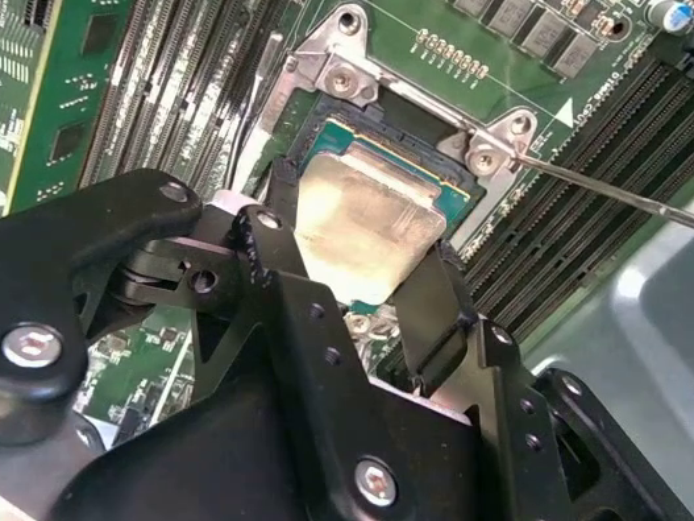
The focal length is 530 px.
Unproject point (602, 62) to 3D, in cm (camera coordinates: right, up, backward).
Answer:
(6.8, 5.3, -14.1)

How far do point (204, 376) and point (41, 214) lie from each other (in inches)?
1.62

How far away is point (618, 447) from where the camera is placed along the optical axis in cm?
10.1

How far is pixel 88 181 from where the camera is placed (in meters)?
0.152

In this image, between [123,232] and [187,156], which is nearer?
[123,232]

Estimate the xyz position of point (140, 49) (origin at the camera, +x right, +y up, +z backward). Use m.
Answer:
(-0.054, 0.055, -0.132)

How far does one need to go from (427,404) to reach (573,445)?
3.5 centimetres

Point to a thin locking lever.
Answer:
[641, 201]

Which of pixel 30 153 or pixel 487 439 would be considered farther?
pixel 30 153

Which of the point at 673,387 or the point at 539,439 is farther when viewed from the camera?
the point at 673,387

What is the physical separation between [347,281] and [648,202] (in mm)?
80

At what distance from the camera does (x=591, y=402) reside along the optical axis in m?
0.112

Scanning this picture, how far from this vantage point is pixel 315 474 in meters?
0.062

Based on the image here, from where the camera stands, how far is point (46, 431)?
5.9 centimetres

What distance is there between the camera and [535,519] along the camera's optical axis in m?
0.071

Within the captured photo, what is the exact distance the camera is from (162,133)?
0.146m

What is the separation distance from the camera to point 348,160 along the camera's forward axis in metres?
0.135

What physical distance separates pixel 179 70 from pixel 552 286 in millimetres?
137
